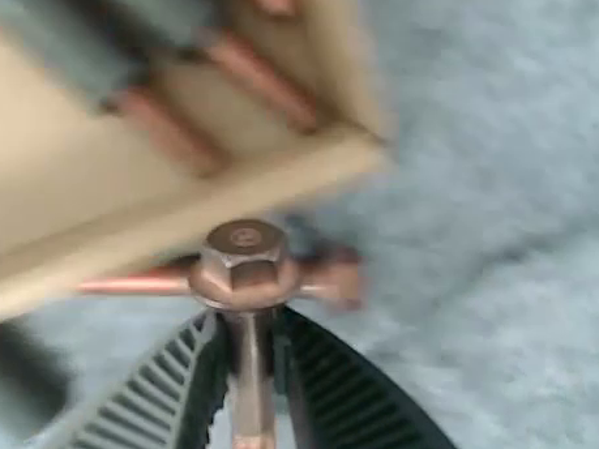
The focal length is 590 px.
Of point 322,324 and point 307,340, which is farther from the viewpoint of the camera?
point 322,324

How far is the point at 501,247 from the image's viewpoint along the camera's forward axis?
149 millimetres

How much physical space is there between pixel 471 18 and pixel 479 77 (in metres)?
0.01

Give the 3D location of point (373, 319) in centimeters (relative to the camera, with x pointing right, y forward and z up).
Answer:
(2.0, 15.4, -2.5)

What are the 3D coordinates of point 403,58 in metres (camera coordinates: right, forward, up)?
(0.024, 0.140, 0.038)

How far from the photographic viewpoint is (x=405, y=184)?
14.6 cm

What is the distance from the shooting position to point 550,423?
159 millimetres

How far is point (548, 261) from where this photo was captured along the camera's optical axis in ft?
0.49

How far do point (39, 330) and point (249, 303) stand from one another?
0.08m

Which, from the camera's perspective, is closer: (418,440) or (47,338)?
(418,440)

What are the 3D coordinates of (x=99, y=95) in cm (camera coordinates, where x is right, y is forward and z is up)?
(-4.3, 12.8, 2.7)

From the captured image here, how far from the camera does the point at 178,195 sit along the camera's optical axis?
140 mm

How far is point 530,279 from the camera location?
0.15 metres

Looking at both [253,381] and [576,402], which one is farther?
[576,402]

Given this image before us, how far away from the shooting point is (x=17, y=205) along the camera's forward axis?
0.491 ft

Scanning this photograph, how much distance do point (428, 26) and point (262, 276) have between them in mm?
72

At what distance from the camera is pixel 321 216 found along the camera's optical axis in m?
0.15

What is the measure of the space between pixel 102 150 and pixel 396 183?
73 mm

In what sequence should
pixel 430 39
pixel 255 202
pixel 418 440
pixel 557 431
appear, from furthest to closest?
1. pixel 557 431
2. pixel 430 39
3. pixel 255 202
4. pixel 418 440

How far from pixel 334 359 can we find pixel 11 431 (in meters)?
0.11

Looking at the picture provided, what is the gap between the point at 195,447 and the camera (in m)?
0.09

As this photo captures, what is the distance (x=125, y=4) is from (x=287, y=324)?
0.243ft

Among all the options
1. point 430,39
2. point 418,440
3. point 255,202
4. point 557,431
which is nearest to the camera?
point 418,440
